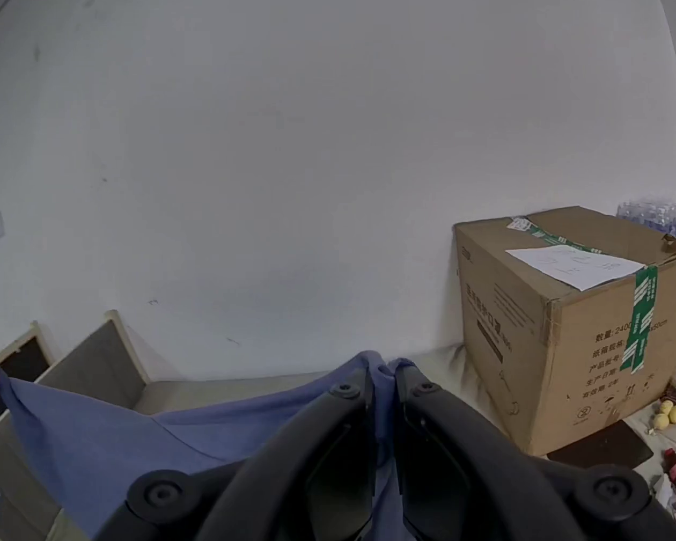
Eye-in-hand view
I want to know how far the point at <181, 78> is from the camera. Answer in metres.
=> 0.84 m
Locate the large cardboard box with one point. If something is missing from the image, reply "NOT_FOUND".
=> <572, 327>
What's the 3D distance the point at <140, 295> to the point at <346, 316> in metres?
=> 0.85 m
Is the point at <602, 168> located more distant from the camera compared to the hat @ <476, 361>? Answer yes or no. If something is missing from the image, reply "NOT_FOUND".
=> NOT_FOUND
